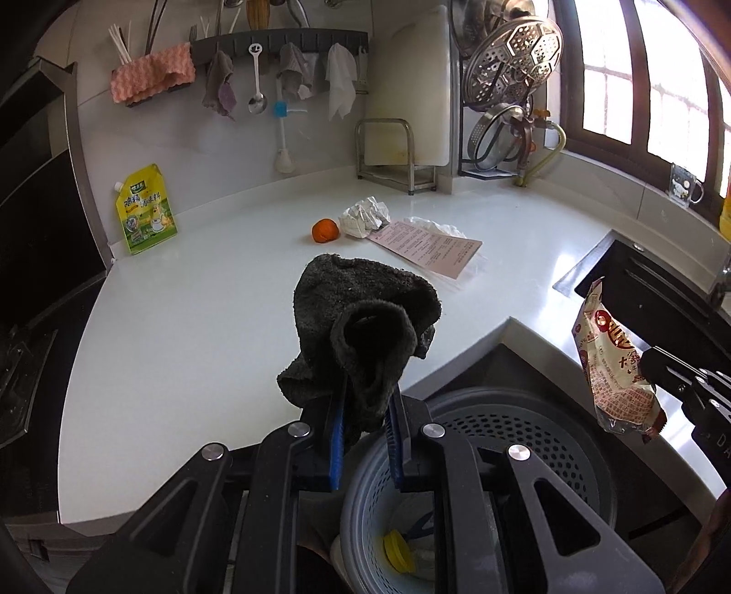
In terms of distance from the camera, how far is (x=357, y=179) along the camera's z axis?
70.7cm

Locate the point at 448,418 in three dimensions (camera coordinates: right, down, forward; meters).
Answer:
(0.087, 0.119, 0.269)

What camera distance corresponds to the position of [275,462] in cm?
6.2

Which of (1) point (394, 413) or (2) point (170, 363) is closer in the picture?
(1) point (394, 413)

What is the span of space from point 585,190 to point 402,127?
51.4cm

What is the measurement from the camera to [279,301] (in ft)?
0.946

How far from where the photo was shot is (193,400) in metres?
0.188

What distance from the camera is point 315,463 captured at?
0.226 ft

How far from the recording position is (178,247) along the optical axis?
0.446 meters

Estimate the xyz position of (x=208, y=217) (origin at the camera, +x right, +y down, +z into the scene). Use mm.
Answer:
(-360, -201, 547)

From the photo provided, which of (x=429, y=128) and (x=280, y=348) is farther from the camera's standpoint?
(x=429, y=128)

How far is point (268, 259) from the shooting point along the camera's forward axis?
366 millimetres

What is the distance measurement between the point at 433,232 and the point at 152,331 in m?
0.372

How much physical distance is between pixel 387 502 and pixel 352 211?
398 mm

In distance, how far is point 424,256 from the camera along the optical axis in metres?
0.329

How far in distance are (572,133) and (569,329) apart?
0.772m

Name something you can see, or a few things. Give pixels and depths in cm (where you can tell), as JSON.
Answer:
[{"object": "crumpled paper ball", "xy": [366, 217], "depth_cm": 37.1}, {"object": "orange peel", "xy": [325, 230], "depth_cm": 38.6}, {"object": "pot-lid rack", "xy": [503, 110], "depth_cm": 41.2}, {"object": "grey perforated trash bin", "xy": [516, 439]}, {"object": "dark grey rag", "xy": [361, 320]}, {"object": "yellow refill pouch", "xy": [145, 210], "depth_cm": 44.1}]

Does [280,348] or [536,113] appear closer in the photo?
[280,348]
